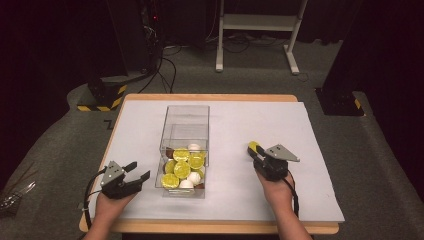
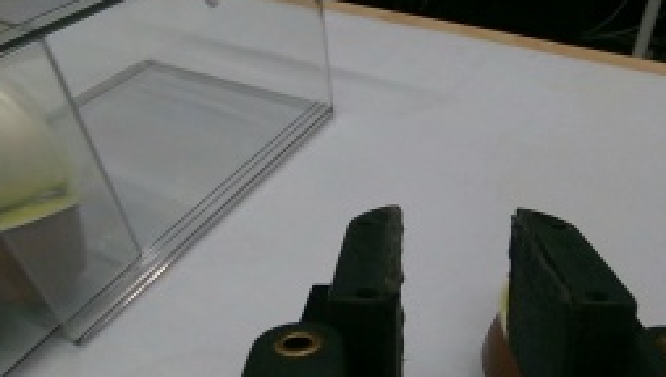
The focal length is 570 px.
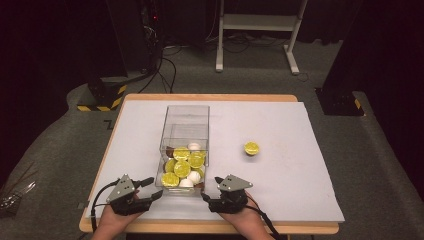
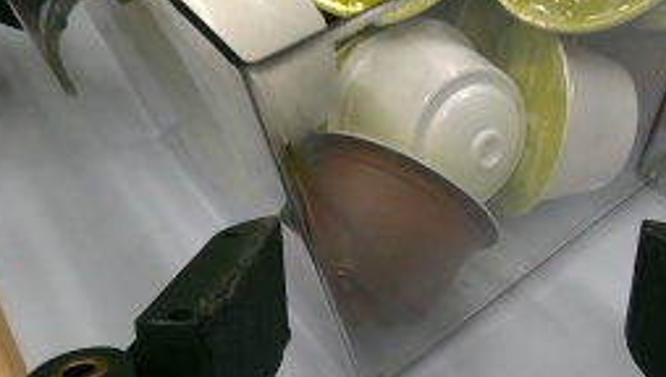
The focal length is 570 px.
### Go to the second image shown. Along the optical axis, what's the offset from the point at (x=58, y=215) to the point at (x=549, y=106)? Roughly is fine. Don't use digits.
thirteen centimetres

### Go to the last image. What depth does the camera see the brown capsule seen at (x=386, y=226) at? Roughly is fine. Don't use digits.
twelve centimetres

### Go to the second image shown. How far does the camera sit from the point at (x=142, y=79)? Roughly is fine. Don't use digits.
twenty-two centimetres

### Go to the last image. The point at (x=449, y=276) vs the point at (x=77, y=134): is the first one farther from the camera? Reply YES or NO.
NO

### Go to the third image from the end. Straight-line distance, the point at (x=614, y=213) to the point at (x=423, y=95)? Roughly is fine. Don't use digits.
fourteen centimetres

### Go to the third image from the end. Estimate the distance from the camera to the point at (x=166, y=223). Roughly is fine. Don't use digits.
twenty-five centimetres

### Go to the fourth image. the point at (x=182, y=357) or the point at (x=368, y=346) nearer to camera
the point at (x=182, y=357)

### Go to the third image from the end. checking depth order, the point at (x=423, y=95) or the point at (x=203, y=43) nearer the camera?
the point at (x=203, y=43)

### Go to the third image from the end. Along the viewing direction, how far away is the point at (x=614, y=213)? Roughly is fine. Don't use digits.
twenty-six centimetres

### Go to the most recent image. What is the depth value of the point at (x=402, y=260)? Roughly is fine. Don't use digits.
twelve centimetres

